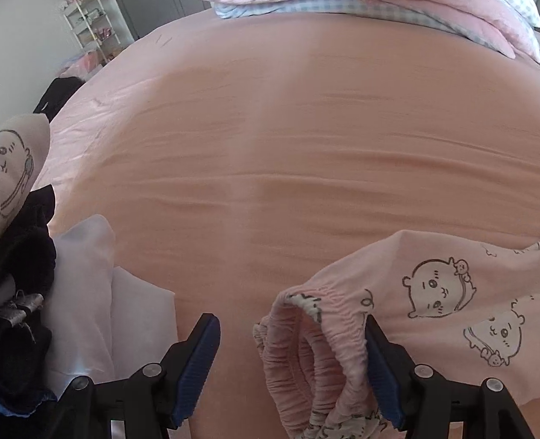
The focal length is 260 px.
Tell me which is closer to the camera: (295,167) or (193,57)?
(295,167)

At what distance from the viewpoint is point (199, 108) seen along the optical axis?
304 millimetres

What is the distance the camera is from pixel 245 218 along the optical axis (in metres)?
0.196

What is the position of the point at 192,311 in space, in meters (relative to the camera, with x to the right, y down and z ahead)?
(-0.052, 0.060, 0.163)

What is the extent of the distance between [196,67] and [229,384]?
464 mm

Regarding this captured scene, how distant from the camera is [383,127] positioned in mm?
226

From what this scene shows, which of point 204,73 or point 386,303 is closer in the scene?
point 386,303

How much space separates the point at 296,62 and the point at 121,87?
37.4 cm

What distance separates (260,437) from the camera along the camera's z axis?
11.2 cm

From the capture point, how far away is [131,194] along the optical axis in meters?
0.242

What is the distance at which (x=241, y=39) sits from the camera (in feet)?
1.457

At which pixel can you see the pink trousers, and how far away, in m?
(481, 320), 0.099 m

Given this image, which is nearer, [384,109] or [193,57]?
[384,109]

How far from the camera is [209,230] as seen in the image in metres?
0.197

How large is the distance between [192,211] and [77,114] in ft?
1.675

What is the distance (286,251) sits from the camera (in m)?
0.174

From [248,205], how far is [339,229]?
0.071 m

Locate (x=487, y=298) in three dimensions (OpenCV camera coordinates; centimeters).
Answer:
(12.1, 4.0, 10.4)
